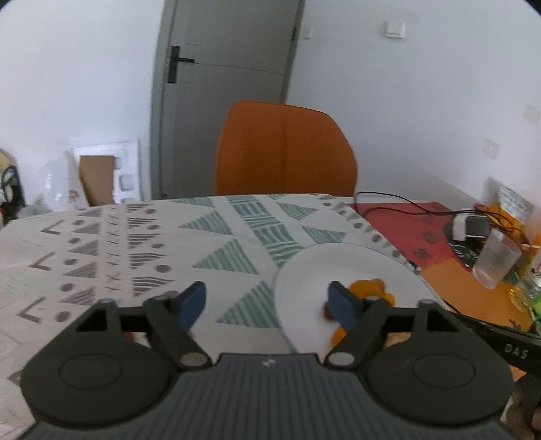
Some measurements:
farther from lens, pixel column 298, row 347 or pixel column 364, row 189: pixel column 364, row 189
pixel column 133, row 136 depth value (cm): 131
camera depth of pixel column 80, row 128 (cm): 112
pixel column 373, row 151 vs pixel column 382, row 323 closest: pixel column 382, row 323
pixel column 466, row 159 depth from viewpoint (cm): 62
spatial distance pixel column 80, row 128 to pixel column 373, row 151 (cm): 162
